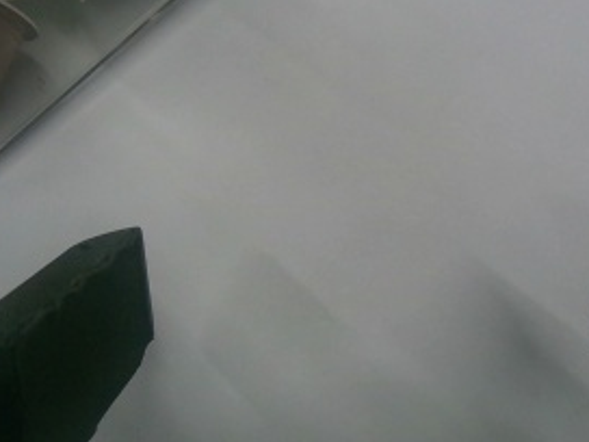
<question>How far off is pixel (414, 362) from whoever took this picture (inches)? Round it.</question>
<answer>4 in.</answer>
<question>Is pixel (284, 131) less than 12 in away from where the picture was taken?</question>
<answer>Yes.</answer>
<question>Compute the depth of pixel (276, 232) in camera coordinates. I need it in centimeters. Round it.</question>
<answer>12 cm.</answer>
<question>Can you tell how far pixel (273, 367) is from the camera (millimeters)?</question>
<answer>111 mm.</answer>
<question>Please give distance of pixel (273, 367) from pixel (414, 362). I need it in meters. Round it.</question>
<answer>0.03 m.</answer>
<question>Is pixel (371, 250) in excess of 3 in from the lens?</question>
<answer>Yes.</answer>
